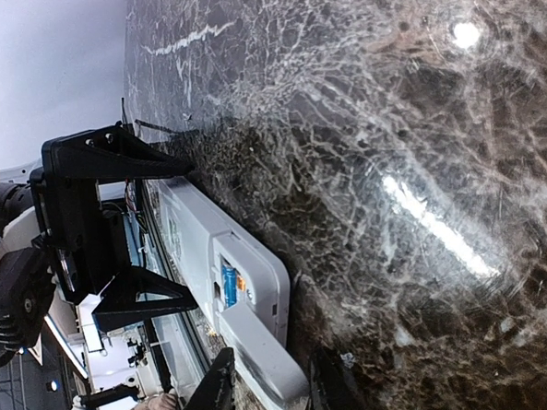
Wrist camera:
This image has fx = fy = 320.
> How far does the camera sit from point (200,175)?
17.1 cm
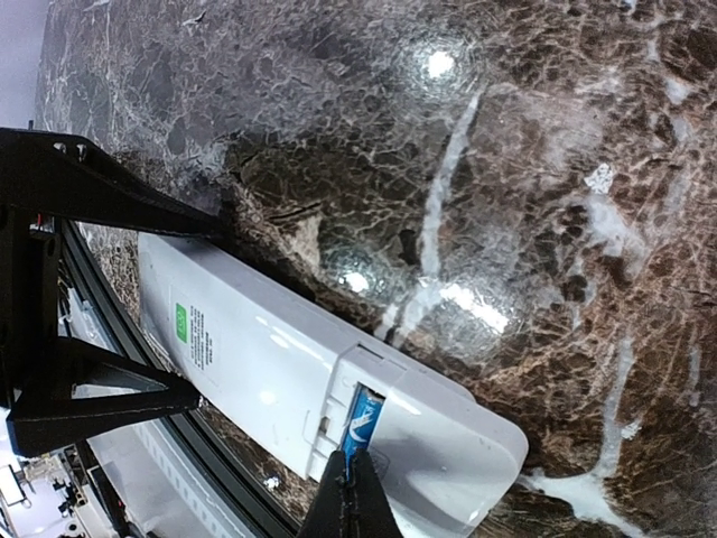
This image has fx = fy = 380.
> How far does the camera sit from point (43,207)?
8.4 cm
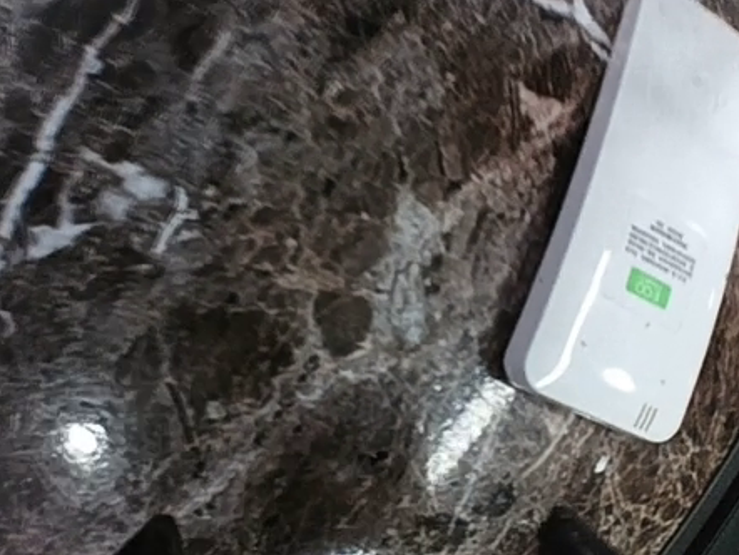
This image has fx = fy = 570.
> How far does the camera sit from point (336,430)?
14.7 cm
